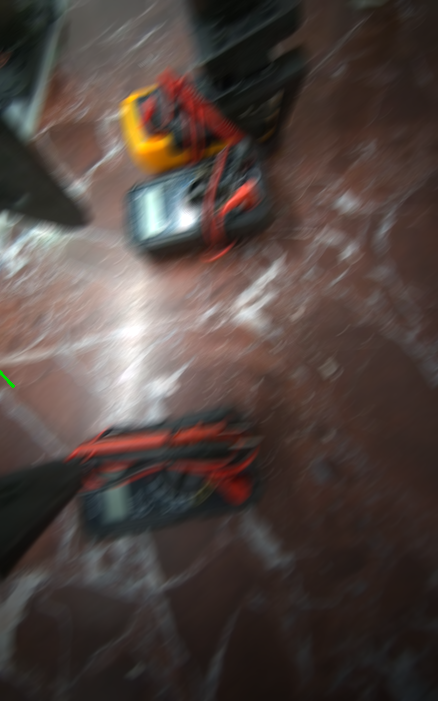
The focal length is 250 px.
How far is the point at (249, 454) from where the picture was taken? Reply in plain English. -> By my estimate, the point at (249, 454) is 0.145 metres from the camera.
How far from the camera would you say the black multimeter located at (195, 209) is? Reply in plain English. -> The black multimeter located at (195, 209) is at a depth of 0.207 metres.
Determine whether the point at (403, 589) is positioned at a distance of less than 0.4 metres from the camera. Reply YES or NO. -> YES
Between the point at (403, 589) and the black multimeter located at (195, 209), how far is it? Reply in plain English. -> The black multimeter located at (195, 209) and the point at (403, 589) are 0.305 metres apart.
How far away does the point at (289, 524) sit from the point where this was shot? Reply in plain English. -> Relative to the camera, the point at (289, 524) sits at a depth of 0.175 metres.
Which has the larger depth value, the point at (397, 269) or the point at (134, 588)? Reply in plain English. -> Measured from the camera, the farther of the point at (397, 269) and the point at (134, 588) is the point at (397, 269).
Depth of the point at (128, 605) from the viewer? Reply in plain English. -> The estimated depth of the point at (128, 605) from the camera is 0.175 metres.
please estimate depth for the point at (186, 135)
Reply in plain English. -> In this image, the depth of the point at (186, 135) is roughly 0.222 metres.
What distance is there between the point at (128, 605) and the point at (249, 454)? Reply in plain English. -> The estimated distance from the point at (249, 454) to the point at (128, 605) is 0.147 metres.
